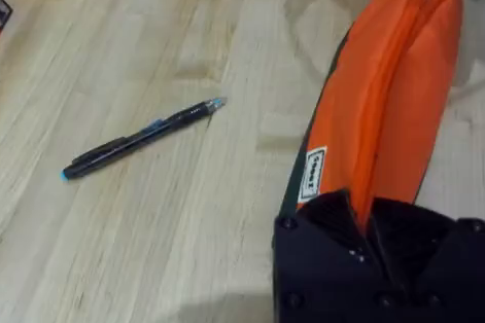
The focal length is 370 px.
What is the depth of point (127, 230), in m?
0.285
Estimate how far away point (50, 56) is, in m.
0.367
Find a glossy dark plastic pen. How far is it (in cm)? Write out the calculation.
Location: (142, 139)
Edges: (62, 174), (226, 100)
Span in the image = √((226 - 62)² + (174 - 100)²) = 180 px
Physical span ≈ 14.7 cm
Depth = focal length · physical span / span in the image = 370 · 14.7 / 180 = 30.2 cm
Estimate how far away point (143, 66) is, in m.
0.351
